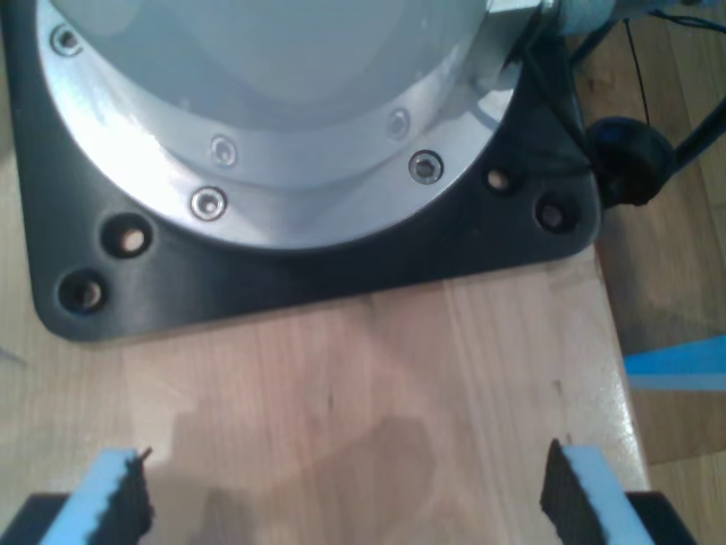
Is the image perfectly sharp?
No, the image looks somewhat soft and slightly blurry.
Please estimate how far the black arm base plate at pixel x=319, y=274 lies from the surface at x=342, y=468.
5.0 centimetres
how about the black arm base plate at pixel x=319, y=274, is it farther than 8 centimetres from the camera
yes
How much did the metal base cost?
I can't tell its price from the photo.
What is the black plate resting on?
The black plate is resting on a light wooden surface.
